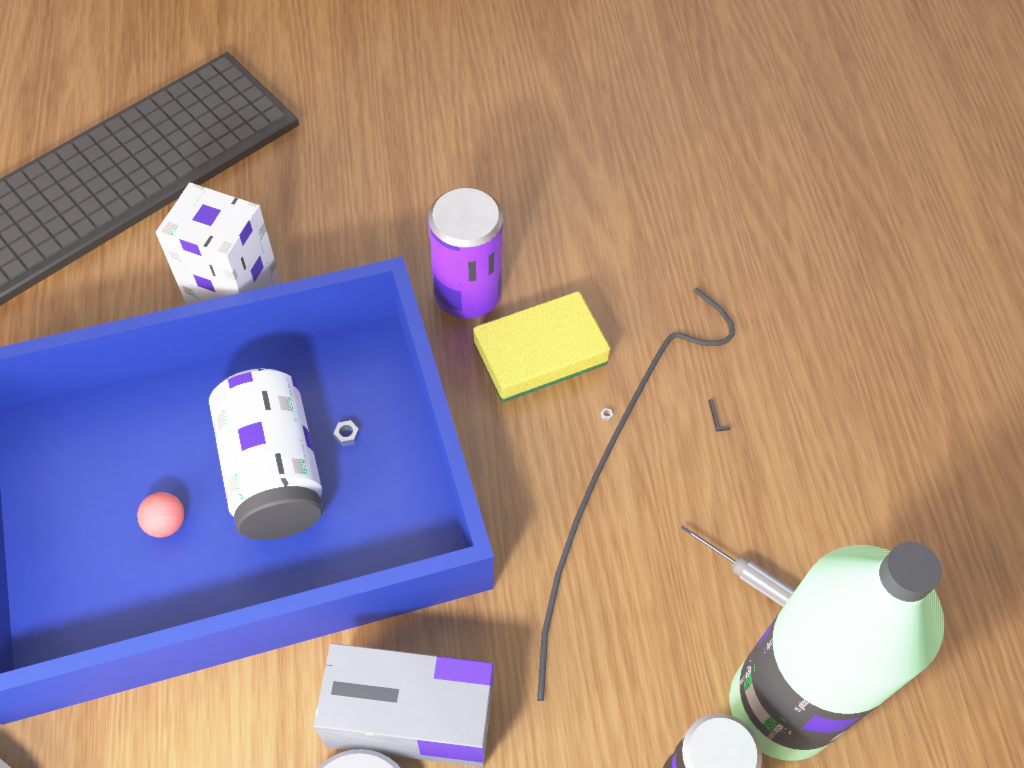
The can at (x=466, y=252) lies at roughly 96.4 centimetres from the camera.
Of the box at (x=216, y=245) and the surface at (x=4, y=81), the one farther from the camera is the surface at (x=4, y=81).
Out of the surface at (x=163, y=604) and the surface at (x=836, y=318), closest to the camera is the surface at (x=163, y=604).
Weighing the surface at (x=290, y=352) against the jar at (x=266, y=454) for camera distance, the nearer is the jar at (x=266, y=454).
The picture puts the surface at (x=176, y=381) at a depth of 101.8 centimetres.
